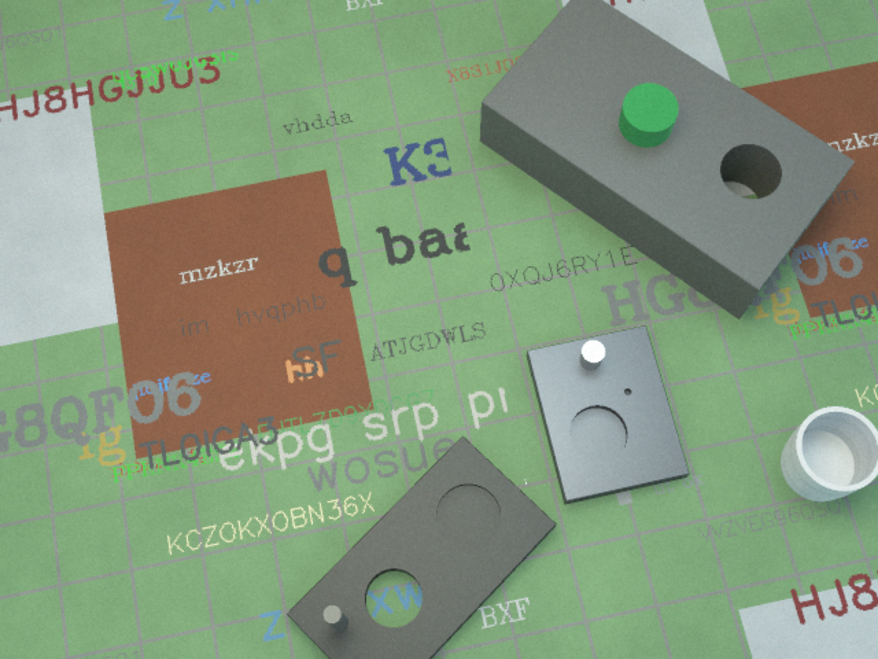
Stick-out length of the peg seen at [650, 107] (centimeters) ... 1.8 cm
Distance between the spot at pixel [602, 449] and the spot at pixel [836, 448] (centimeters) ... 12.8 cm
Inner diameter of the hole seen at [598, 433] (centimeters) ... 3.2 cm
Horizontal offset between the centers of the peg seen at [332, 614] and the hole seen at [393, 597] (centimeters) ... 3.1 cm
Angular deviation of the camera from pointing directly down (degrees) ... 19°
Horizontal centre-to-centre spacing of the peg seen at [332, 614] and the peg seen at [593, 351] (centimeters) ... 19.9 cm
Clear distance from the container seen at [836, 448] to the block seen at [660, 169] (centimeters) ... 7.0 cm
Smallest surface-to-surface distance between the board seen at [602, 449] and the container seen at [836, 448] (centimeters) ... 5.2 cm
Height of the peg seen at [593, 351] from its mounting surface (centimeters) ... 1.5 cm
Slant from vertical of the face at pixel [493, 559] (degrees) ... 90°
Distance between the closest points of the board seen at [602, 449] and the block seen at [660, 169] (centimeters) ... 3.9 cm
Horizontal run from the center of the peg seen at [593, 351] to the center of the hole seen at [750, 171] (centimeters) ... 13.3 cm
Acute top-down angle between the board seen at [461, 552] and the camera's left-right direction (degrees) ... 46°
